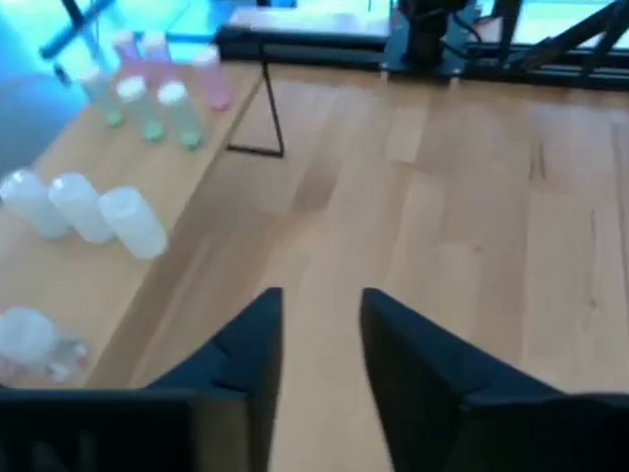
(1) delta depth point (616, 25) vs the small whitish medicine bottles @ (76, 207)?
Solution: 24.3 centimeters
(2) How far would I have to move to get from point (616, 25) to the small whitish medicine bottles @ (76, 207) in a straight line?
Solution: 66.4 centimeters
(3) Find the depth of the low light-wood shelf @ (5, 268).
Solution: 35.5 centimeters
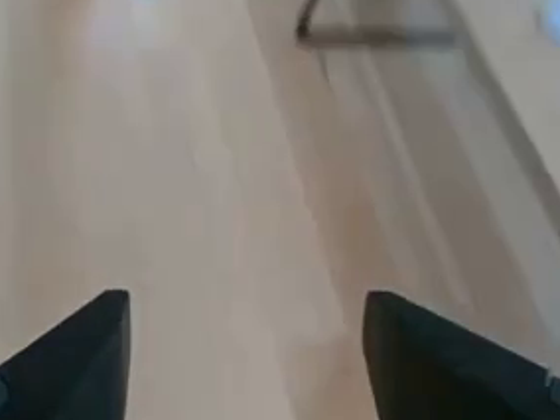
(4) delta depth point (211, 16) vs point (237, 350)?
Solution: 13.9 centimeters
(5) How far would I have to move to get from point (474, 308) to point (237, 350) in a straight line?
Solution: 16.4 centimeters
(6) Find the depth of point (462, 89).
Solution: 54.8 centimeters
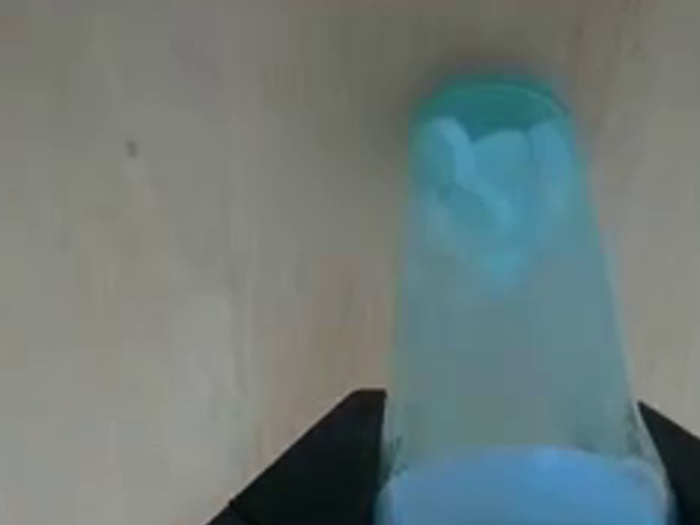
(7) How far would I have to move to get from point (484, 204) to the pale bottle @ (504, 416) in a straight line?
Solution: 2.8 centimeters
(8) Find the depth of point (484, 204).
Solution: 10.0 centimeters
